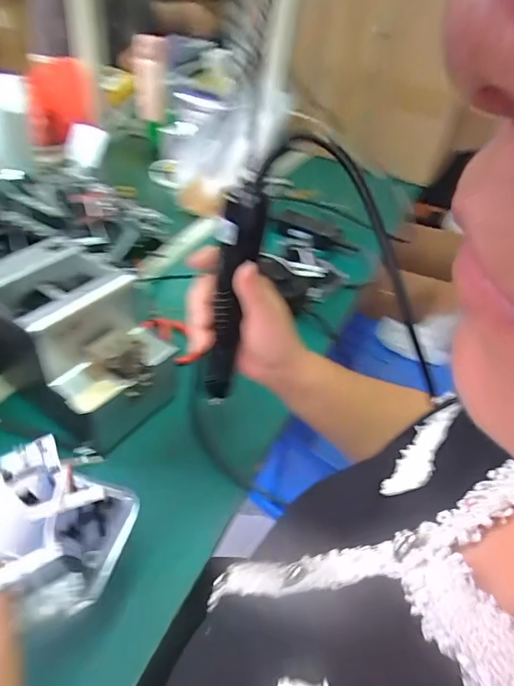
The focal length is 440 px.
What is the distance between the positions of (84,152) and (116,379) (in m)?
0.655

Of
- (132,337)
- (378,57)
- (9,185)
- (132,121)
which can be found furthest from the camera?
(378,57)

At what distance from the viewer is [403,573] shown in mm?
178

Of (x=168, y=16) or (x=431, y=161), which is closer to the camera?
(x=431, y=161)

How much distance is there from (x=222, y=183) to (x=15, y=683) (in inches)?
44.55

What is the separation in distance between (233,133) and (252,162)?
0.333 feet

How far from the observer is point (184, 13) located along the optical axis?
2428 millimetres

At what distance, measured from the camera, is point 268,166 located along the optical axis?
123.6 cm

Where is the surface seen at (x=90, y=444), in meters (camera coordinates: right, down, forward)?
(-0.179, 0.109, 0.451)

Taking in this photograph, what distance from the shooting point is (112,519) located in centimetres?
31.7

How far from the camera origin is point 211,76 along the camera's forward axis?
108.6 centimetres

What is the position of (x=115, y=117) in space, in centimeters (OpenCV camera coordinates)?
(-36.6, -57.2, 116.2)

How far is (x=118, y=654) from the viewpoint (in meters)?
0.333

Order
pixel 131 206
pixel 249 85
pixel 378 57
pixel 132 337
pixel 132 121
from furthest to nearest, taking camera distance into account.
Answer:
pixel 378 57, pixel 132 121, pixel 249 85, pixel 131 206, pixel 132 337

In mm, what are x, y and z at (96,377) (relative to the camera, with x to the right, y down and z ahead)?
(-164, 36, 435)

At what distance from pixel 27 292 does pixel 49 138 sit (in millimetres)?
828

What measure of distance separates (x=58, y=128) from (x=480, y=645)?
4.151 feet

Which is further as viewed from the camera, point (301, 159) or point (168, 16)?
point (168, 16)

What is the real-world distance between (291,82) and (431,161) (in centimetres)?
45.9

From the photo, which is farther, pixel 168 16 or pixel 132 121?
pixel 168 16

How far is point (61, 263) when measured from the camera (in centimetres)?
47.4

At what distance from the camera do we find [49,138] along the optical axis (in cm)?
109.3

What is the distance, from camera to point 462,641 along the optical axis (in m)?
0.137
